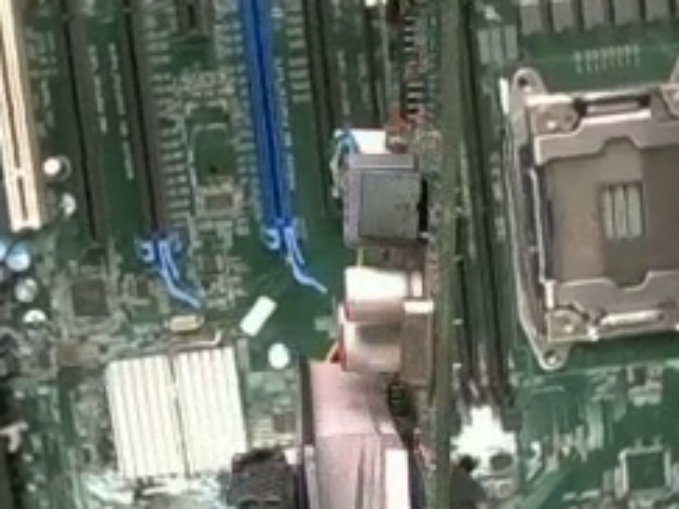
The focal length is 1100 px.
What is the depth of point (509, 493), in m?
0.383
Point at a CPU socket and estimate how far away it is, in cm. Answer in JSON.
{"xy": [618, 183], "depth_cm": 37.2}
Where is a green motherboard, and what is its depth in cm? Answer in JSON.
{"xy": [155, 57], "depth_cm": 36.6}
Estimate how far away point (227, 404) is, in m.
0.372
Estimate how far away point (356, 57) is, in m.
0.366
